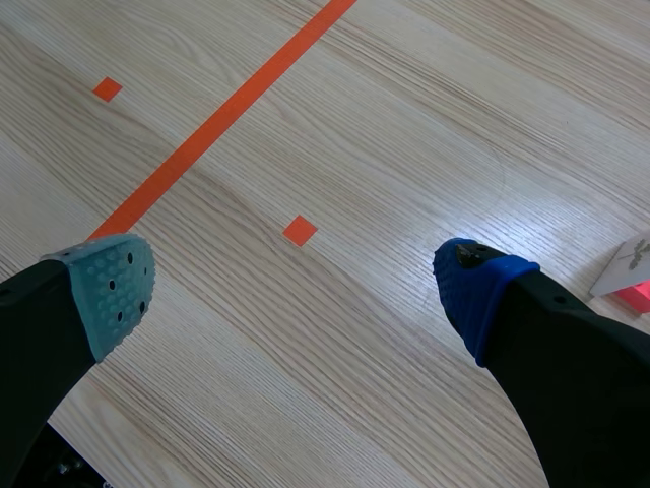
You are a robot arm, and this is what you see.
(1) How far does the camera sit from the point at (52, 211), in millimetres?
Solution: 312 millimetres
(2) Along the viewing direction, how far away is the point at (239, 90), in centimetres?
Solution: 35.0 centimetres
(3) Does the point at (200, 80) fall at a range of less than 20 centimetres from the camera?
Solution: no
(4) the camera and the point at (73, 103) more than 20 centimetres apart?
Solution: yes
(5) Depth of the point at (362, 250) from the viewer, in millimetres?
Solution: 303 millimetres
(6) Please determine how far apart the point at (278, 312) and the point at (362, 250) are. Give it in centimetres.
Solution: 7.7 centimetres
